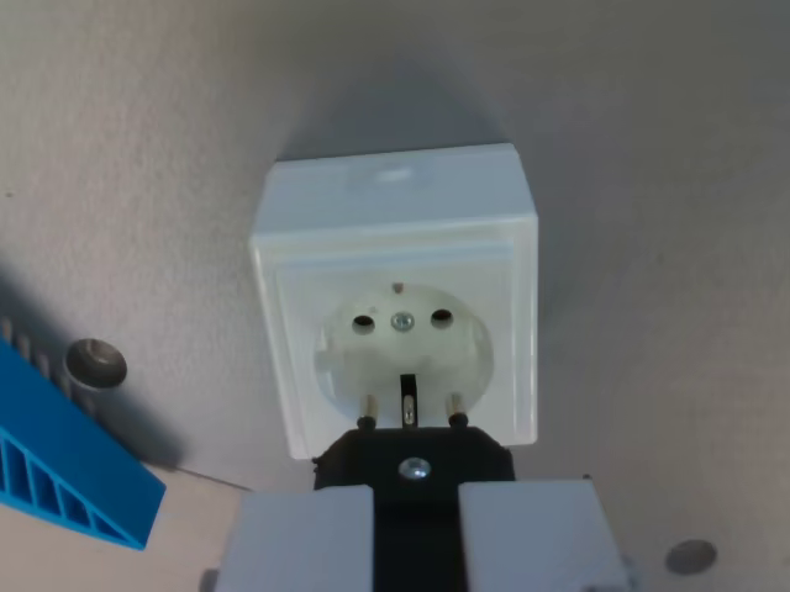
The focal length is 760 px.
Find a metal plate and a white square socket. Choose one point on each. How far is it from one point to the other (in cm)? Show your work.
Metal plate: pixel (149, 111), depth ≈ 19.2 cm
White square socket: pixel (396, 259), depth ≈ 15.7 cm
Gap across the image ≈ 7.3 cm
Depth gap = 19.2 − 15.7 = 3.5 cm
Total distance = √(gap across the image² + depth gap²) = √(7.3² + 3.5²) = 8.1 cm
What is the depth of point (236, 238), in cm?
20.8
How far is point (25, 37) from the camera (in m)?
0.18
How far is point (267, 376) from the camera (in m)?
0.23
